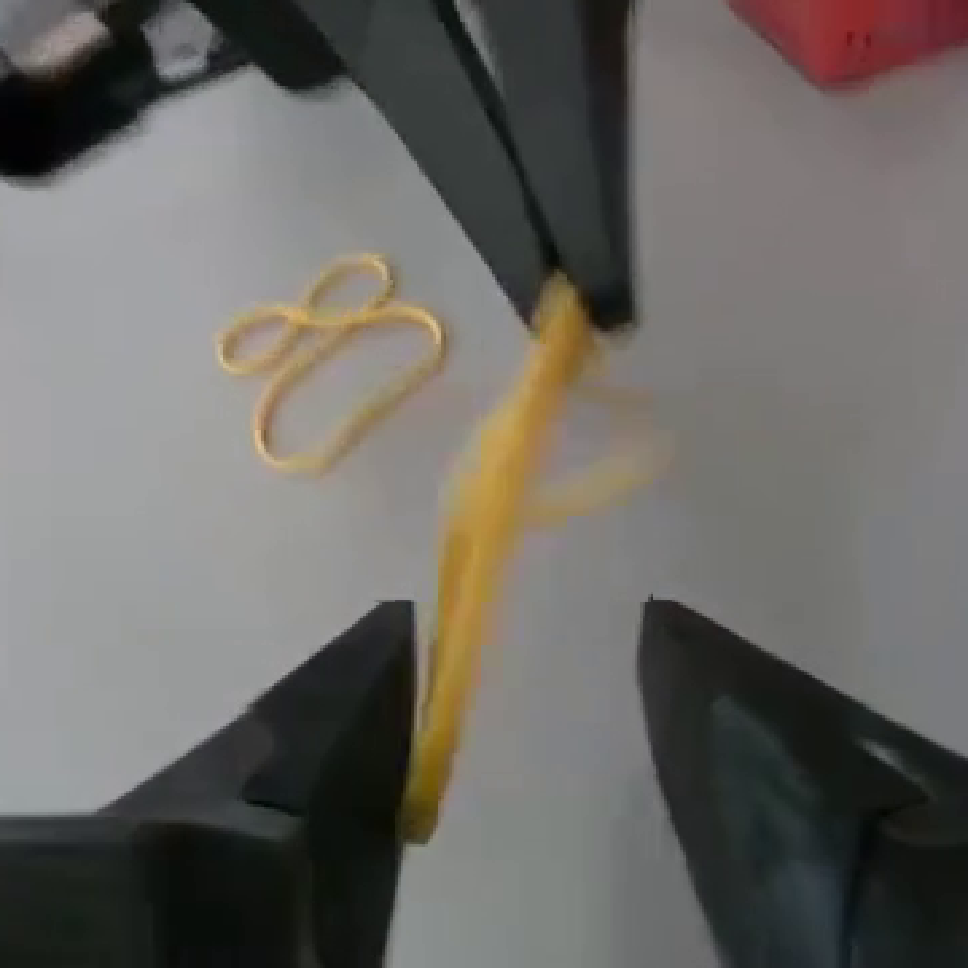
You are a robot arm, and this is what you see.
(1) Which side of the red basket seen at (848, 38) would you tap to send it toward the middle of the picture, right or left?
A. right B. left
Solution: A.
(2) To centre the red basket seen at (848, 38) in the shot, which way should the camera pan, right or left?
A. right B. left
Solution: A.
